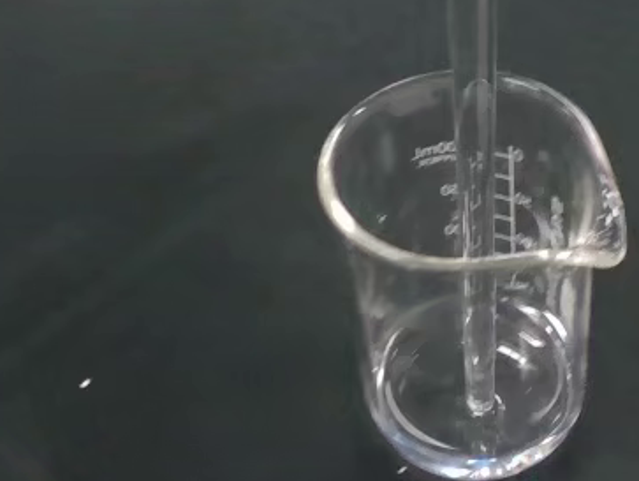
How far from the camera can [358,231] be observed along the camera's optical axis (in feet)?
0.80

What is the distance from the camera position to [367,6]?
455 mm

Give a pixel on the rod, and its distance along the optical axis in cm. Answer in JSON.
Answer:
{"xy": [470, 103], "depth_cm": 27.8}

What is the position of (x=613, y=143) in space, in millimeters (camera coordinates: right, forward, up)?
(106, 385, 35)

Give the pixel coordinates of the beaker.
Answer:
(467, 296)

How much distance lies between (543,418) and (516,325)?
2.8 centimetres

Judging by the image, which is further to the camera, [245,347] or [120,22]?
[120,22]

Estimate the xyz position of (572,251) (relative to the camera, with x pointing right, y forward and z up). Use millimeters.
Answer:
(56, 236, -2)

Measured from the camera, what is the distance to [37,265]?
38.3cm

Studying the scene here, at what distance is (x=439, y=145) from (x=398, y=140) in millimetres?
14

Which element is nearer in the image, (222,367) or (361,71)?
(222,367)

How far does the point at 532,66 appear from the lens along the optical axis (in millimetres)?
417

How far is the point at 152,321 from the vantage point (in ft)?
1.18

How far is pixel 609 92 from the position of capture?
40.2cm

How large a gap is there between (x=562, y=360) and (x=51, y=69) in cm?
25.7

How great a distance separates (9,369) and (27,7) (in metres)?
0.20

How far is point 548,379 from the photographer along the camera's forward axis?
0.31m

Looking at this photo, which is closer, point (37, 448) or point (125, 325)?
point (37, 448)

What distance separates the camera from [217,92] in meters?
0.43
